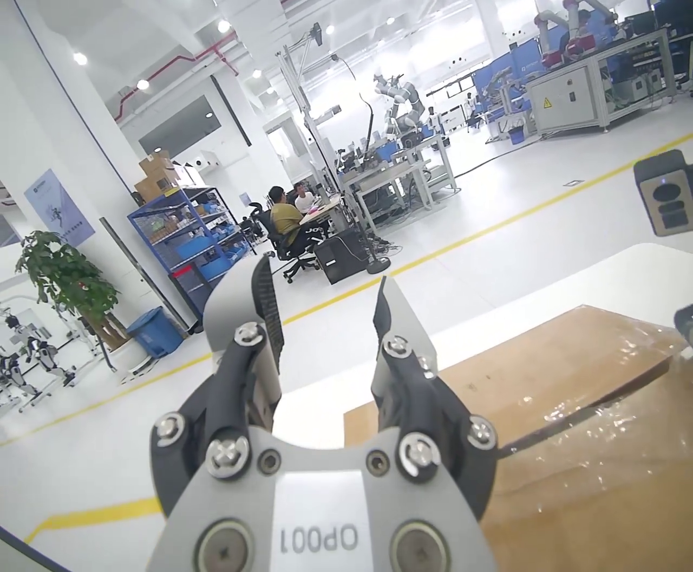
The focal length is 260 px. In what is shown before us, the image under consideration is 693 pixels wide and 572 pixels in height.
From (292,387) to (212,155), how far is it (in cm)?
588.9

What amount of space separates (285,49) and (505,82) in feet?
13.748

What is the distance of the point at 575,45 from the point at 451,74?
9.928 ft

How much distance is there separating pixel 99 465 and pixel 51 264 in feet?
6.653

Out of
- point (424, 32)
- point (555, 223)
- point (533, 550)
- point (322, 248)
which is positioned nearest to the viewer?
point (533, 550)

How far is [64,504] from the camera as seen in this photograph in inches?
62.71

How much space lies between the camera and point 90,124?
307.3 centimetres

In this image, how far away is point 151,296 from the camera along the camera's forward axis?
3151 mm

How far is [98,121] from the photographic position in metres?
3.180

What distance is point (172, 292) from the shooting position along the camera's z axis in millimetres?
3295

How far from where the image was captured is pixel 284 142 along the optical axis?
5.875 meters

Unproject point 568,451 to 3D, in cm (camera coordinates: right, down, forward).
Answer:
(16.8, 11.9, 16.7)

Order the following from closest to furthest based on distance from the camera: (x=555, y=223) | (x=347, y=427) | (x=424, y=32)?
(x=347, y=427)
(x=555, y=223)
(x=424, y=32)

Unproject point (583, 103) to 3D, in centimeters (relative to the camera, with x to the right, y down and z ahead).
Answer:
(308.4, -216.2, 281.4)

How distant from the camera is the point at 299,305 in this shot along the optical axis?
2.767 m

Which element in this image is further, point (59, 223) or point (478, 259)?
point (59, 223)

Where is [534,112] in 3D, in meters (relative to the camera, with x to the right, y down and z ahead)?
(3.004, -2.471, 3.536)

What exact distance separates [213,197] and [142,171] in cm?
100.6

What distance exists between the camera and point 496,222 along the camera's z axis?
225.9cm

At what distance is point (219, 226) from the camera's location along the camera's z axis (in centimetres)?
379.4

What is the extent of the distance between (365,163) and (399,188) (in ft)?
2.305

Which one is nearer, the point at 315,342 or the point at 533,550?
the point at 533,550

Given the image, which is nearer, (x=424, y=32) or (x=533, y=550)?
(x=533, y=550)
